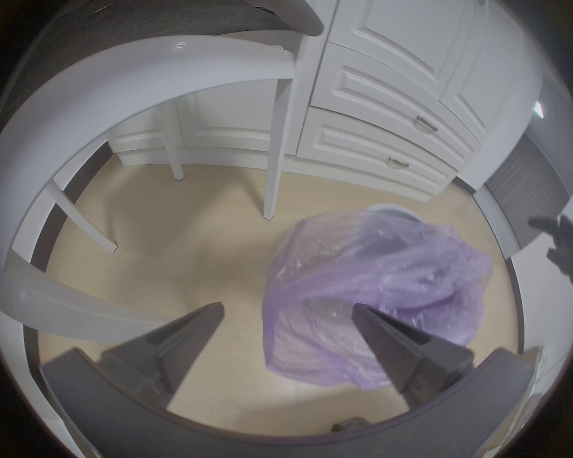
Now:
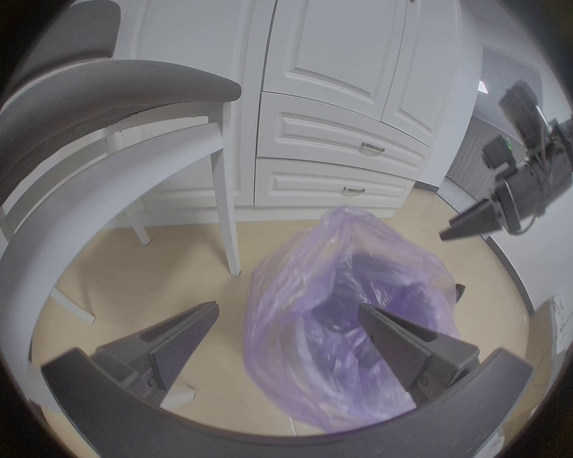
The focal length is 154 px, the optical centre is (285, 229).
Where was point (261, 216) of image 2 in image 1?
[301, 169]
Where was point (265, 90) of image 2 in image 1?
[330, 41]
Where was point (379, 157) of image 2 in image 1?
[431, 136]
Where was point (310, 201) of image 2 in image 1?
[353, 163]
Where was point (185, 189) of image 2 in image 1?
[229, 128]
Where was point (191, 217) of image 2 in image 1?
[229, 158]
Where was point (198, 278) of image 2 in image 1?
[230, 216]
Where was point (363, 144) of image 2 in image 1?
[418, 118]
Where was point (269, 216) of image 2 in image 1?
[309, 170]
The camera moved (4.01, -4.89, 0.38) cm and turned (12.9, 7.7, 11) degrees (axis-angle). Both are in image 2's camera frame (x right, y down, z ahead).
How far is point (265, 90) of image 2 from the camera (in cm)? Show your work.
Same point in image 1: (330, 41)
Lens distortion: too large to triangulate
Depth by eye ≈ 30.9 cm
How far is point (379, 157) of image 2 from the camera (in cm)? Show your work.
Same point in image 1: (431, 136)
Lens distortion: too large to triangulate
Depth by eye ≈ 50.6 cm
